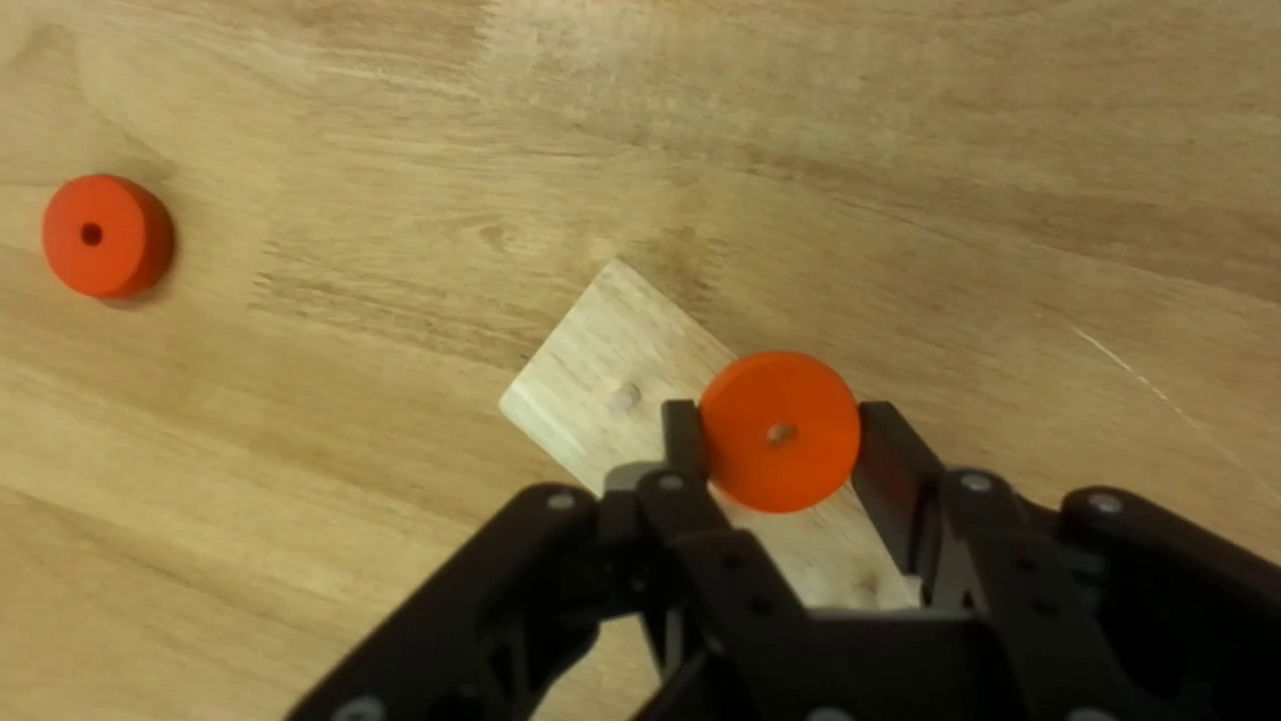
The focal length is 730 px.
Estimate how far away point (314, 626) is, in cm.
22.6
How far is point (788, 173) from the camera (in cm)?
20.2
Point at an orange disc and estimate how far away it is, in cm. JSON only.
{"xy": [776, 407], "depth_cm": 16.2}
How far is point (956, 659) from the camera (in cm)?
8.8
